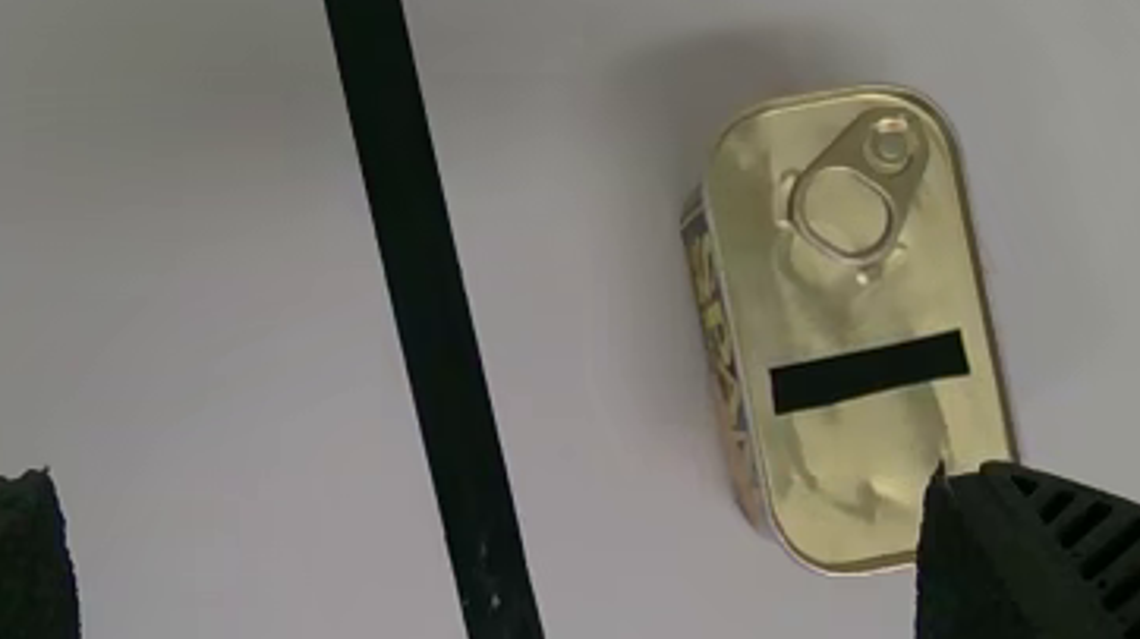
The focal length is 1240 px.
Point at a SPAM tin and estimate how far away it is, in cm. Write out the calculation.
Location: (867, 328)
Edge pixels: (802, 97), (895, 569)
Span in pixels = sqrt((895 - 802)**2 + (569 - 97)**2) = 481 px
Physical span ~ 10.1 cm
Distance = focal length * physical span / span in pixels = 1240 * 10.1 / 481 = 26.0 cm
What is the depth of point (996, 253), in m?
0.310
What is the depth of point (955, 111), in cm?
30.9
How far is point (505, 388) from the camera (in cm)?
30.3
